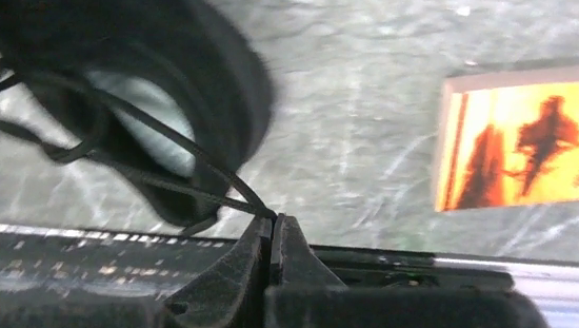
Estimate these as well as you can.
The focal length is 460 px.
The shoe at pixel 104,2 sits 192 millimeters from the camera.
In camera coordinates, the booklet at pixel 578,134 has a depth of 312 millimeters.
From the look of it, the point at 386,206 is 374 millimeters from the camera.
Of the point at 342,87 and the point at 178,110, the camera is farther from the point at 342,87.
The nearer to the camera, of the point at 540,286 and the point at 380,71, is the point at 380,71.
The z-distance from the camera to the point at 537,201 is 350 millimeters.
